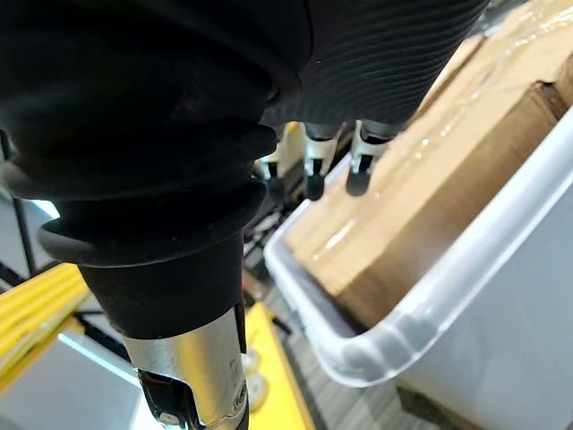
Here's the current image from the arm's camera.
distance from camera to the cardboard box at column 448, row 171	22.6 cm
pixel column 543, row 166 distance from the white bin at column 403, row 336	15.0 cm
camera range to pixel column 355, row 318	22.6 cm
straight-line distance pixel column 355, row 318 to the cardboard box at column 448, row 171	14.4 cm
